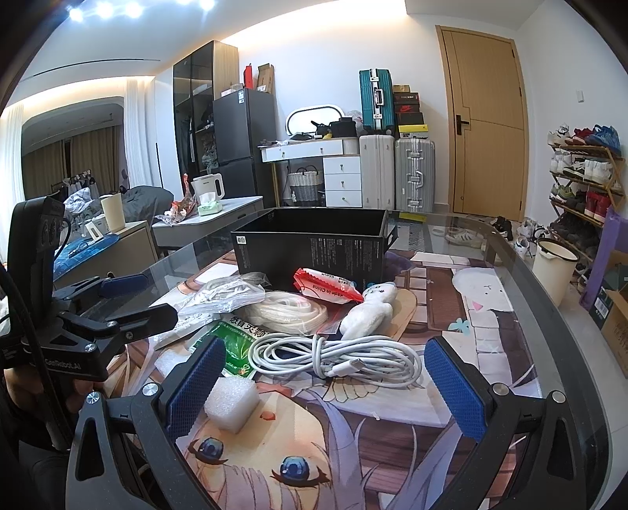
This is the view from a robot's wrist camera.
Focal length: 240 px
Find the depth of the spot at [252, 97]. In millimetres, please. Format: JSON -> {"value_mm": 1959}
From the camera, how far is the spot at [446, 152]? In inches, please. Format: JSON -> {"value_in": 79.3}
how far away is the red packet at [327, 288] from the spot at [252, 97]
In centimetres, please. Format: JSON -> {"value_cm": 265.6}
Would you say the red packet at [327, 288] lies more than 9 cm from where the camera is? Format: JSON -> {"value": true}
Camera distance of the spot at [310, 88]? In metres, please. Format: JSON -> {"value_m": 2.077}
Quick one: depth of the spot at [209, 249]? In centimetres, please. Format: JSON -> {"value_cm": 45.6}
